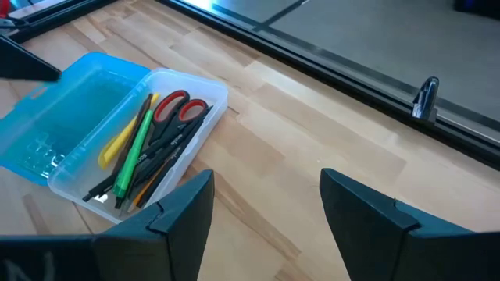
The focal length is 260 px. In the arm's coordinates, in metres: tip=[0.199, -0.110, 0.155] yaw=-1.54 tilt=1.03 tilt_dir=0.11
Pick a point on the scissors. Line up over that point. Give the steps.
Scissors: at (176, 110)
Where the gripper would land: (283, 268)
Gap right in the image: about -0.134 m
Gap up in the image: about 0.204 m
Image right, in the arm's axes = (cos(yaw), sin(yaw)) = (cos(-1.54), sin(-1.54)) = (0.031, -1.000)
Image up, in the arm's axes = (-sin(yaw), cos(yaw)) = (1.000, 0.031)
Move = gap right * image right + gap up * image up = -0.134 * (0.031, -1.000) + 0.204 * (1.000, 0.031) = (0.200, 0.140) m
Goal = tip + move = (0.199, -0.110) + (0.200, 0.140) = (0.399, 0.030) m
Length of the move = sqrt(0.200^2 + 0.140^2) = 0.244 m
Lined up before the move (within 0.02 m)? 0.244 >= 0.02, so no
